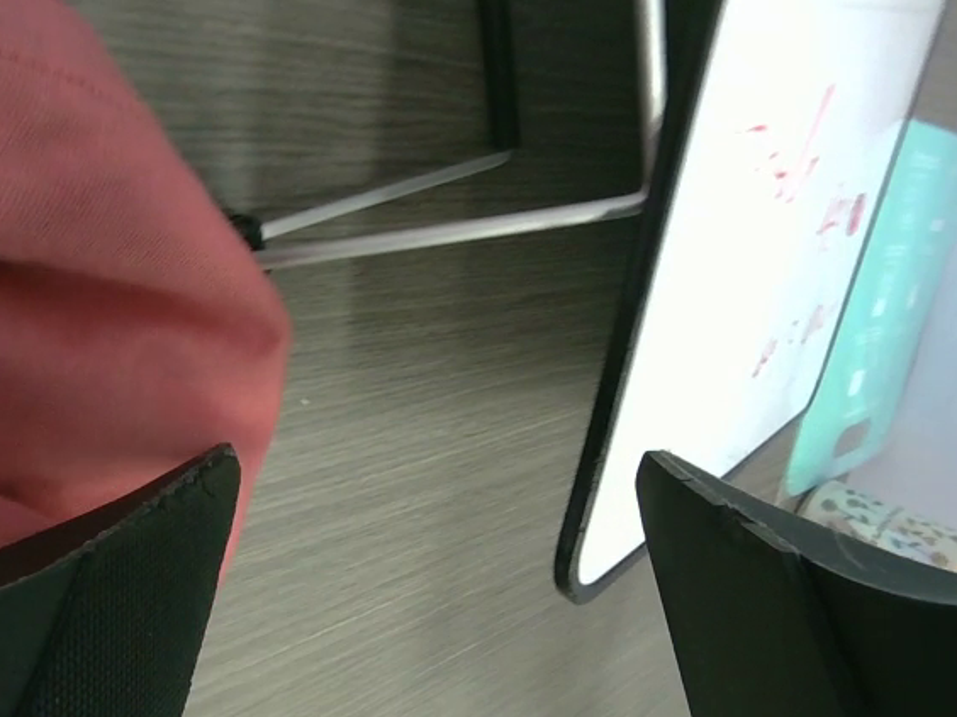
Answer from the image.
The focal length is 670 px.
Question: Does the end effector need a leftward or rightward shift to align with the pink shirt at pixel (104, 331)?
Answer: For the pink shirt at pixel (104, 331), it's left.

